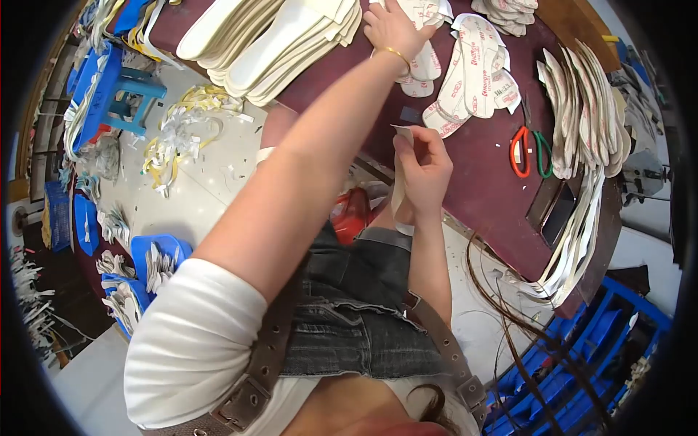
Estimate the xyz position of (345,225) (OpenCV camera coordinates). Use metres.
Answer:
(-0.005, 0.031, 0.552)

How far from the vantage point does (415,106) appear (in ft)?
1.084

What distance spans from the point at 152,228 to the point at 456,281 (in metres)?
1.932

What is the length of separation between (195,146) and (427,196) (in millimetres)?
1230

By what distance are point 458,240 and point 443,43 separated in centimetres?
101.6

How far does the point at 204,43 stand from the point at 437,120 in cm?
37.0

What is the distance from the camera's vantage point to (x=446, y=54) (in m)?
0.298

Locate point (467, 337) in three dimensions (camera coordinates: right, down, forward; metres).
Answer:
(0.808, 0.836, 1.177)

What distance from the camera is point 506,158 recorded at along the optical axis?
0.336 m

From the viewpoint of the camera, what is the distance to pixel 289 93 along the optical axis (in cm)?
33.3

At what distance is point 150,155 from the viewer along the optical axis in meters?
0.934

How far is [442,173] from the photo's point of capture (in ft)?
0.832

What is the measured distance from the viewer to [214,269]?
4.36 inches

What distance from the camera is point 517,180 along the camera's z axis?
13.46 inches

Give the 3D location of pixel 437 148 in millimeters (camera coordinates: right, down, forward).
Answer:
(108, -78, 246)

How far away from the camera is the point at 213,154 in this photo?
101.2 centimetres
